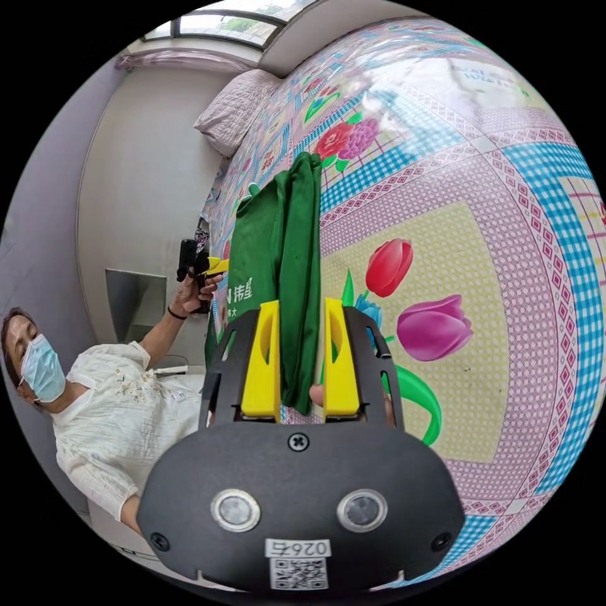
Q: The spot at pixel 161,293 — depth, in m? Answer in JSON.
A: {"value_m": 2.419}
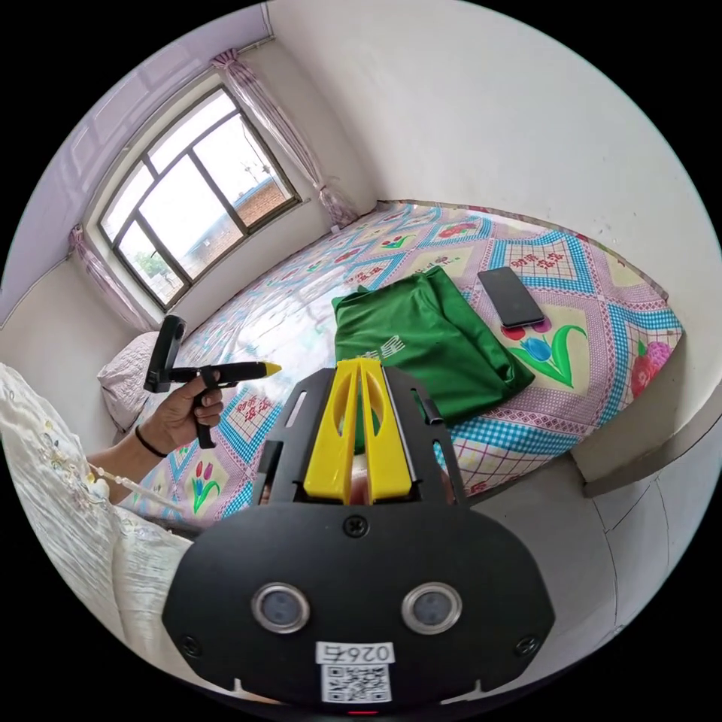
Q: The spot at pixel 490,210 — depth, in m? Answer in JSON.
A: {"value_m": 0.614}
